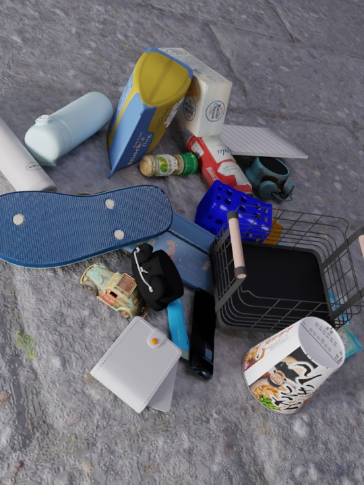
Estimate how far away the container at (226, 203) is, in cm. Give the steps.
Opposite edges: (200, 200), (270, 232)
Physical size ≈ 13.7 cm
Size in the image = √((270 - 200)² + (232 - 200)²) = 77 px
Focal length ≈ 620 px
Depth = focal length × physical size / size in the image = 620 × 13.7 / 77 = 110.3 cm
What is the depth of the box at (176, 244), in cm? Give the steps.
Opposite edges: (156, 236), (210, 291)
Physical size ≈ 12.8 cm
Size in the image = √((210 - 156)² + (291 - 236)²) = 77 px
Depth = focal length × physical size / size in the image = 620 × 12.8 / 77 = 103.1 cm
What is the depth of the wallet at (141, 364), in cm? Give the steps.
Opposite edges: (101, 357), (168, 410)
Physical size ≈ 11.9 cm
Size in the image = √((168 - 101)² + (410 - 357)²) = 85 px
Depth = focal length × physical size / size in the image = 620 × 11.9 / 85 = 86.8 cm
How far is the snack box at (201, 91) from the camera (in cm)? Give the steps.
Opposite edges: (181, 48), (203, 137)
Physical size ≈ 17.8 cm
Size in the image = √((203 - 181)² + (137 - 48)²) = 92 px
Depth = focal length × physical size / size in the image = 620 × 17.8 / 92 = 120.0 cm
